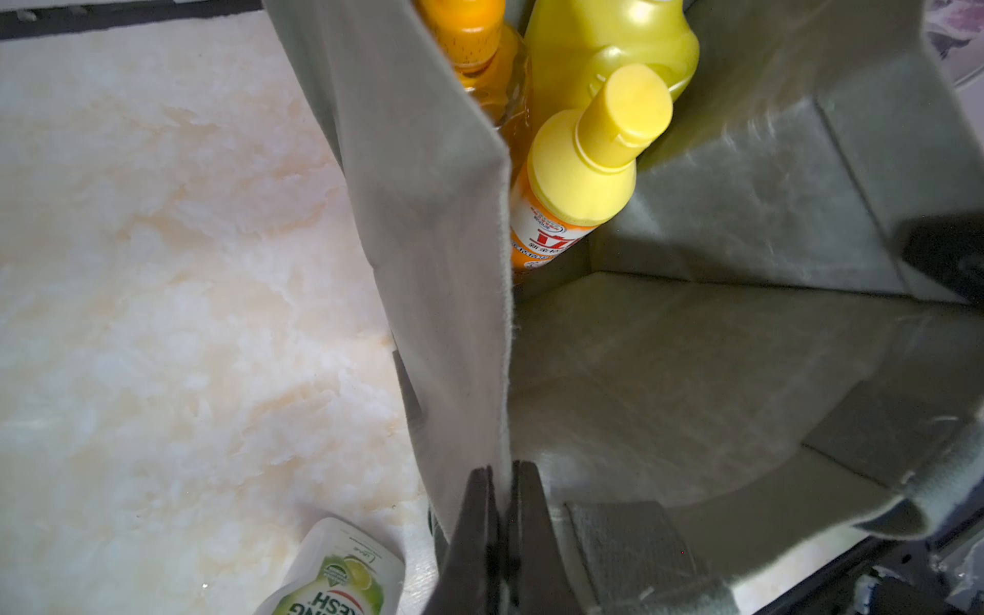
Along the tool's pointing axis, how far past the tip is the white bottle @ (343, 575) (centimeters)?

7 centimeters in the pointing direction.

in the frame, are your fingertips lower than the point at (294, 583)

No.

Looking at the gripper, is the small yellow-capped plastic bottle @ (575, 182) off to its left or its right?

Right for the small yellow-capped plastic bottle @ (575, 182).

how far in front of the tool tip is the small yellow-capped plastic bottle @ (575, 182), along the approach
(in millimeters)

Approximately 92 millimeters.

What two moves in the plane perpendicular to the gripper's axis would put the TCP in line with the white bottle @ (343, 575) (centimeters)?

It's 10 centimeters left and 18 centimeters down in the gripper's frame.

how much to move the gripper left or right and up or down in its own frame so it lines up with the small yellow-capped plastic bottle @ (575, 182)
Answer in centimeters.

It's 3 centimeters right and 6 centimeters up.

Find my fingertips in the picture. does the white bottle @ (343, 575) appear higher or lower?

The white bottle @ (343, 575) is lower in the picture.

